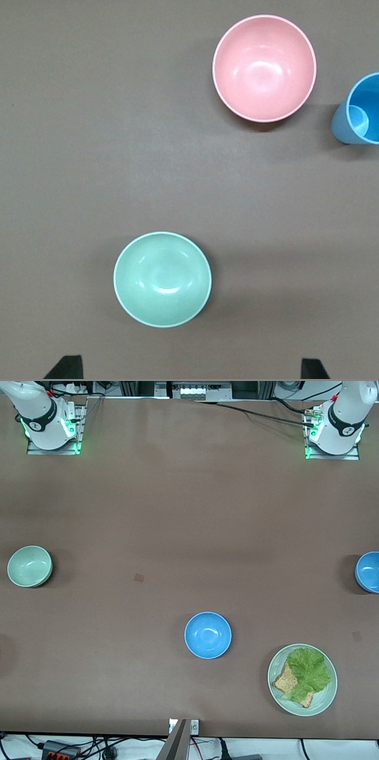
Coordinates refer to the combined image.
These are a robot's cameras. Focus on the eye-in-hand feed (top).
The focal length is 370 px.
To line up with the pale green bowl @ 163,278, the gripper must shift left.
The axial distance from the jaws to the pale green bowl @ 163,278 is 39 cm.
